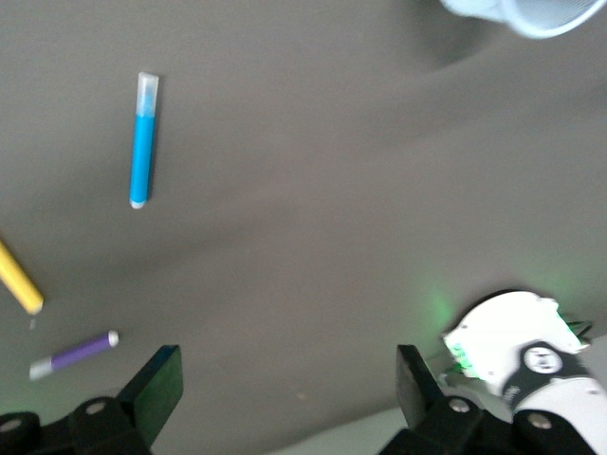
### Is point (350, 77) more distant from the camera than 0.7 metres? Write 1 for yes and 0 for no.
0

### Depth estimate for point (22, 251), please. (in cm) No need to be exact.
40 centimetres, roughly.

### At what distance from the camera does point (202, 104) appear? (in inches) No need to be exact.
Roughly 13 inches.

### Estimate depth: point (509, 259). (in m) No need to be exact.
Roughly 0.53 metres from the viewpoint.

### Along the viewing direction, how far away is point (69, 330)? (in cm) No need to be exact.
Looks like 48 centimetres.

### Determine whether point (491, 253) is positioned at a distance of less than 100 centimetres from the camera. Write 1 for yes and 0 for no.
1

